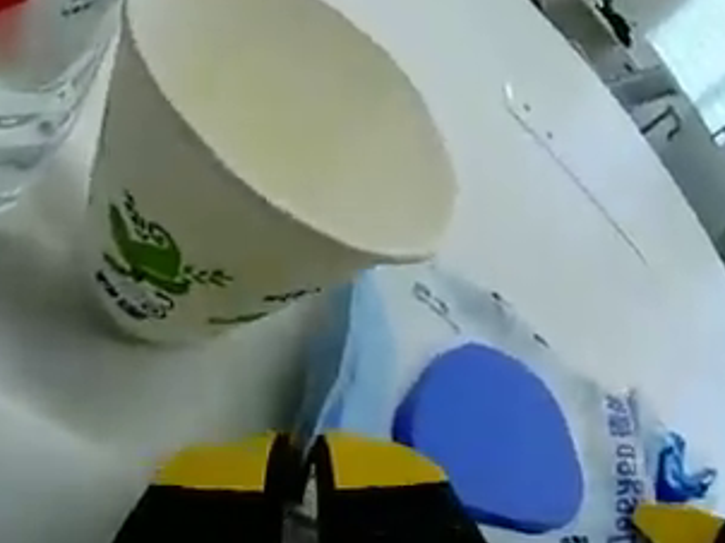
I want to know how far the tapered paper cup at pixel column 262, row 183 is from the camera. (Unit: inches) About 2.7 inches.
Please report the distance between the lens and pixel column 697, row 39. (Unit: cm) About 304.7 centimetres.
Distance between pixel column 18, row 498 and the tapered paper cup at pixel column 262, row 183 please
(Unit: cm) About 9.4 centimetres.
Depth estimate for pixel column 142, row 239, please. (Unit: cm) About 8.8 centimetres.
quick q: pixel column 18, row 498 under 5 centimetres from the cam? Nope.
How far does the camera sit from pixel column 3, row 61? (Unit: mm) About 62 millimetres.
